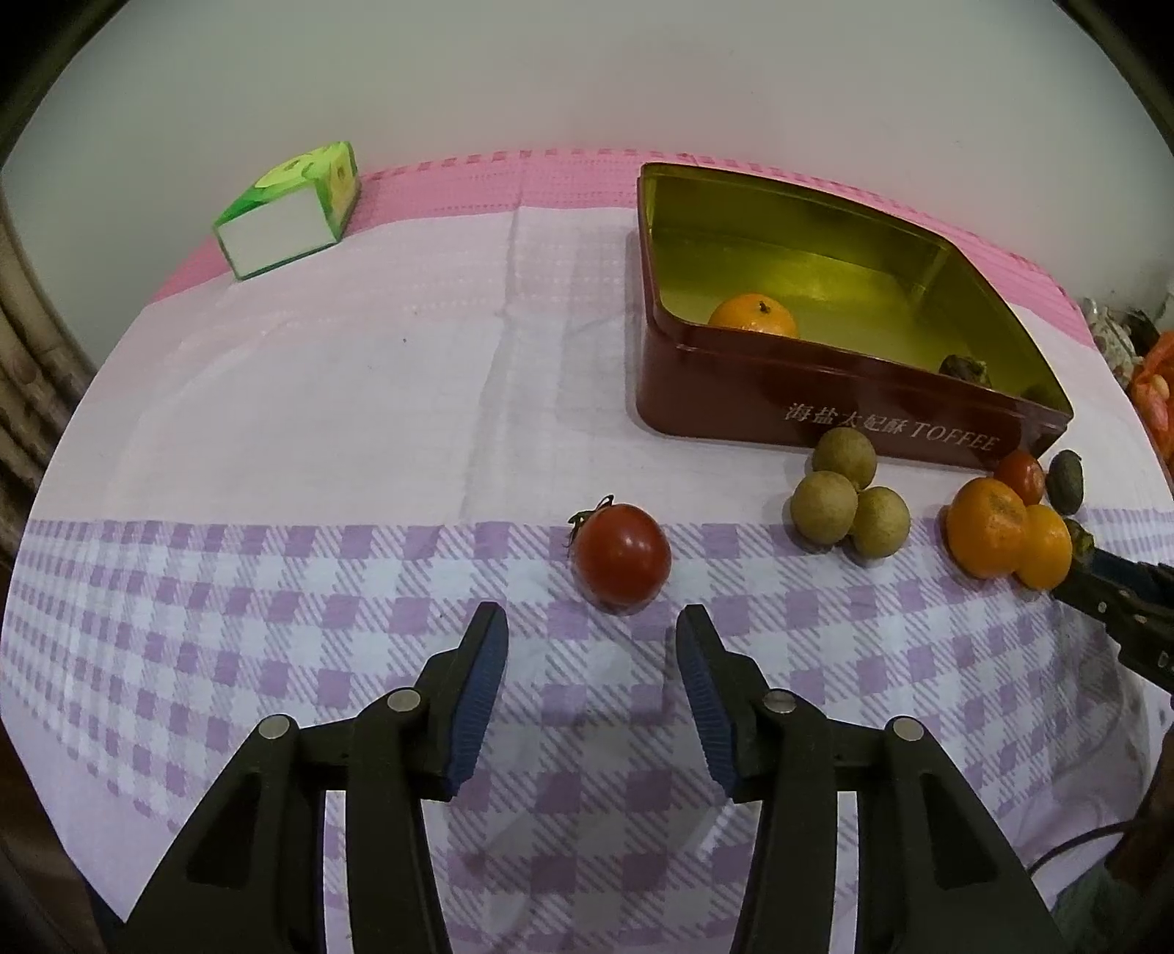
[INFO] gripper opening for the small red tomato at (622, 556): 3cm
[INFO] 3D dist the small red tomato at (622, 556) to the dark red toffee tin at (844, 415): 10cm
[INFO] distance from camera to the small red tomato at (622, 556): 12cm
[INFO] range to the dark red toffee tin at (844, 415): 15cm
